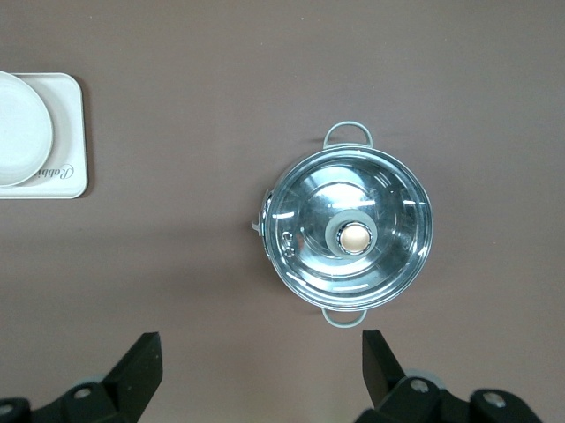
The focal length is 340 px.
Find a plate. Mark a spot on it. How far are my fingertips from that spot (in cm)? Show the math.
Where the fingertips would meet: pixel (262, 337), depth ≈ 16.4 cm
Plate: pixel (18, 129), depth ≈ 60.8 cm
Forward = object depth - fingertip depth = 60.8 - 16.4 = 44.4 cm
Right of the fingertips ≈ -46.7 cm
Down from the fingertips ≈ -21.1 cm
Straight-line distance = sqrt(forward^2 + right^2 + down^2) = sqrt(44.4^2 + (-46.7)^2 + (-21.1)^2) = 67.8 cm
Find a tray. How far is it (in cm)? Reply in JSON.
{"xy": [66, 171], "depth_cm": 61.4}
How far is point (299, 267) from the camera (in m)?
0.55
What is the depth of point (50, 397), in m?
0.68
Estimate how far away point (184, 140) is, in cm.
61.0
